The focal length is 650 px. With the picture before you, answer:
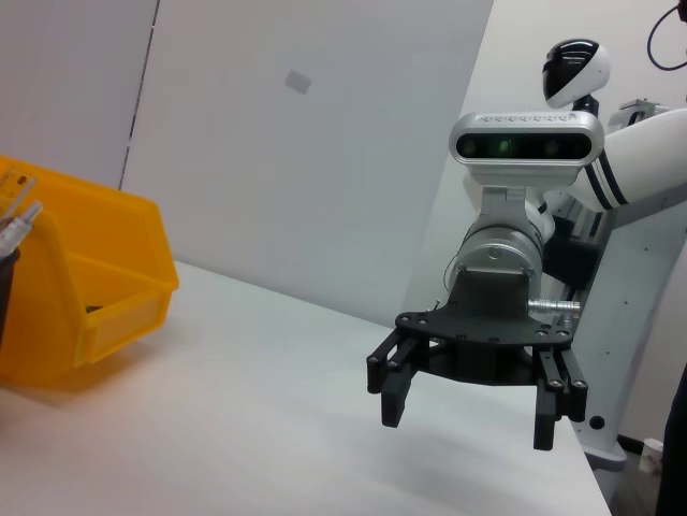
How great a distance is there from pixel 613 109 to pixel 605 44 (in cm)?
23.5

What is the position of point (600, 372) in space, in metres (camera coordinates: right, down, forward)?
(0.806, 0.340, 2.013)

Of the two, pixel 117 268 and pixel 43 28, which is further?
pixel 43 28

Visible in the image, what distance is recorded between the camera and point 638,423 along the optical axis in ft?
8.437

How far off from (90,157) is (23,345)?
436 mm

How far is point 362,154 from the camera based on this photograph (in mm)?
808

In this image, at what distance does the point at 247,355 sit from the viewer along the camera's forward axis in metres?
0.587

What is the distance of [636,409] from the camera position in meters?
2.563

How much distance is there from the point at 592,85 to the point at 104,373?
184.7cm

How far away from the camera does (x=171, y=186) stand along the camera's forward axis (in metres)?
0.864

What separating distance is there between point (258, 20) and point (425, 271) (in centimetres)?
194.7

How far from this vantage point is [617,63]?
2.432m

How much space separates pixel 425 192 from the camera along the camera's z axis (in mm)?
803

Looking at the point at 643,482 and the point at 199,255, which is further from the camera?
the point at 643,482

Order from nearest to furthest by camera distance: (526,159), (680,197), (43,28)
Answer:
(526,159) < (43,28) < (680,197)

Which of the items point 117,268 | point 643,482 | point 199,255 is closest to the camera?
point 117,268

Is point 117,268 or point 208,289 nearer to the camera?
point 117,268

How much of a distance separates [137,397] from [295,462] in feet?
0.396

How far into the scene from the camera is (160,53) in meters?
0.844

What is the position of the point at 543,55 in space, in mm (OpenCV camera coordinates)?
(774, -769, 2465)

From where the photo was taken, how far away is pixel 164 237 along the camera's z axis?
1.747 ft

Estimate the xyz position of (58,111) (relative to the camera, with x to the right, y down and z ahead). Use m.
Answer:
(-0.314, -0.170, 0.748)

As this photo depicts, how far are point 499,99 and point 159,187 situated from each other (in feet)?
6.333
